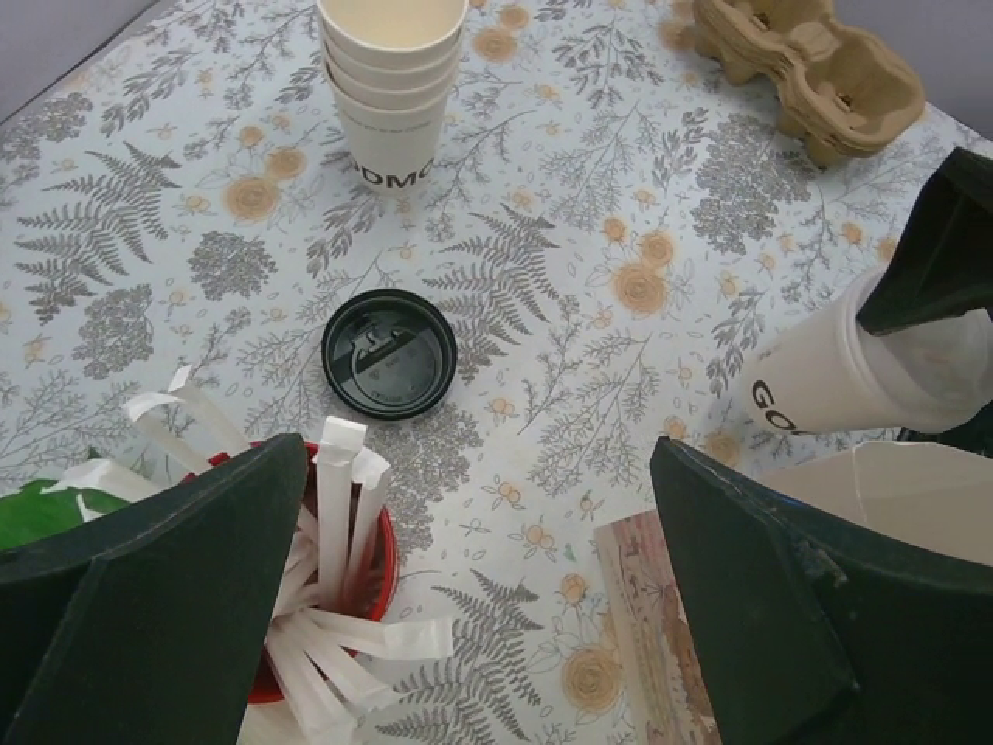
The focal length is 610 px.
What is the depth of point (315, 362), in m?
0.438
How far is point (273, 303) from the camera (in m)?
0.447
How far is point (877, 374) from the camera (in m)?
0.293
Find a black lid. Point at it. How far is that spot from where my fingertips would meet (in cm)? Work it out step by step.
Where the fingertips would meet: at (478, 451), depth ≈ 14.9 cm
Black lid: at (388, 345), depth ≈ 42.9 cm
Forward = object depth − fingertip depth = 42.9 − 14.9 = 28.0 cm
Right of the fingertips ≈ -6.6 cm
Down from the fingertips ≈ -4.1 cm
Straight-line distance = √(forward² + right² + down²) = √(28.0² + (-6.6)² + (-4.1)²) = 29.1 cm
